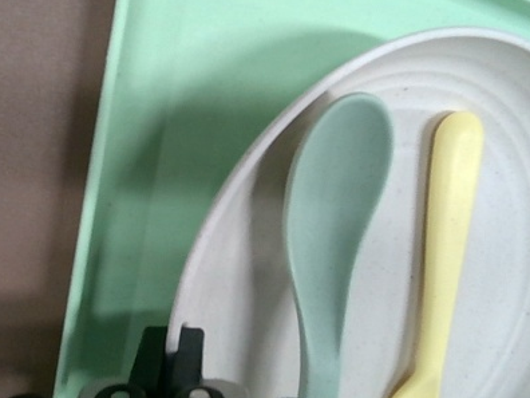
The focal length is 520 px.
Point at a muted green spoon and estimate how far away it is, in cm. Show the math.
Pixel: (339, 170)
Opposite edges: (301, 341), (356, 92)
Apparent span = √((356 - 301)² + (341 - 92)²) = 255 px
True span ≈ 7.7 cm
Distance from the camera = focal length · true span / apparent span = 520 · 7.7 / 255 = 15.7 cm
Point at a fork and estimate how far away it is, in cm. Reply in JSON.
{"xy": [458, 142], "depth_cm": 17.3}
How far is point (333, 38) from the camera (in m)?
0.183
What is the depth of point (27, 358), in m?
0.165
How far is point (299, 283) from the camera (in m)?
0.155
